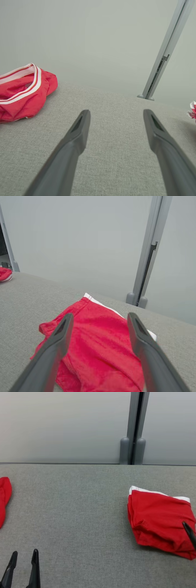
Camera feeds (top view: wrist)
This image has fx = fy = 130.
depth to point 80,55	0.75 meters.
point 72,49-point 89,90 closer to camera	Point 89,90.
point 58,108 depth from viewpoint	0.31 meters.
d_depth(point 25,35, point 106,117)	0.44 meters.
